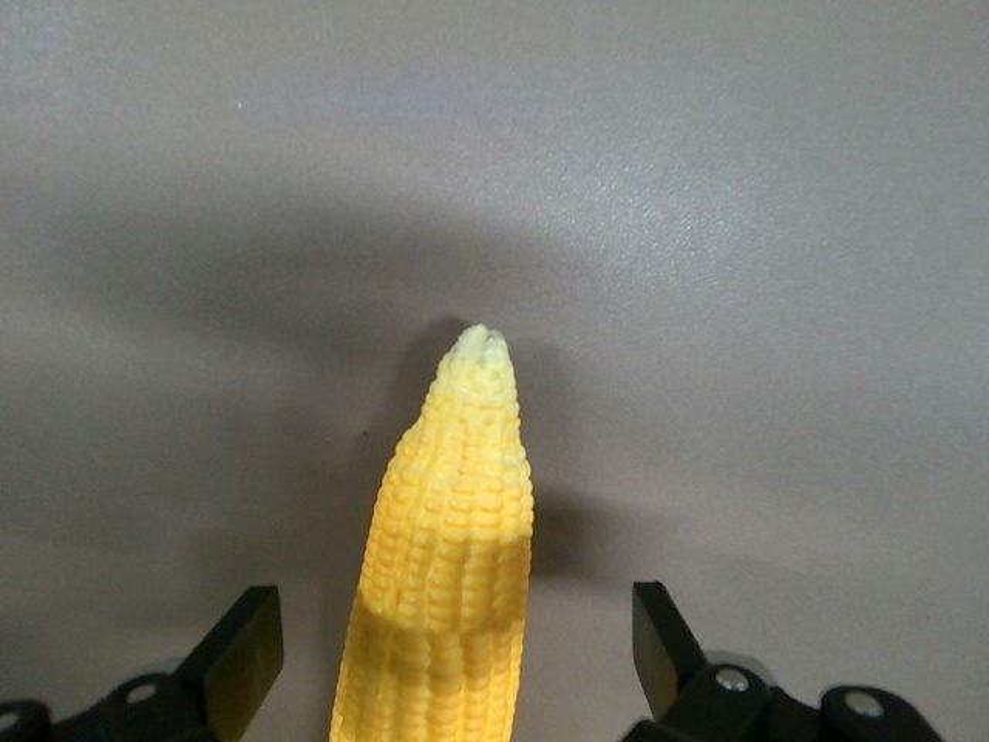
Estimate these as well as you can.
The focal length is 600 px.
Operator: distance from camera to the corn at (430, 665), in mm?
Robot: 135 mm
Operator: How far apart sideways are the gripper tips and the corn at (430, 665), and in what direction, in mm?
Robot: 5 mm to the left
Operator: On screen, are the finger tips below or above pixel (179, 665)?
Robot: above
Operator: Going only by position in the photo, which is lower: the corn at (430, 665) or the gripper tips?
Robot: the corn at (430, 665)
